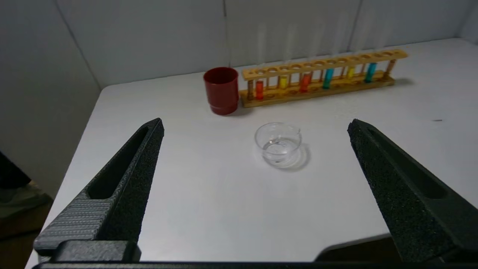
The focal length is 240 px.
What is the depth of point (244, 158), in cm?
47.6
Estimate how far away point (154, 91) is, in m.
0.669
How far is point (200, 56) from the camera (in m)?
0.723
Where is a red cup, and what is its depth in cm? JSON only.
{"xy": [219, 77], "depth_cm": 58.5}
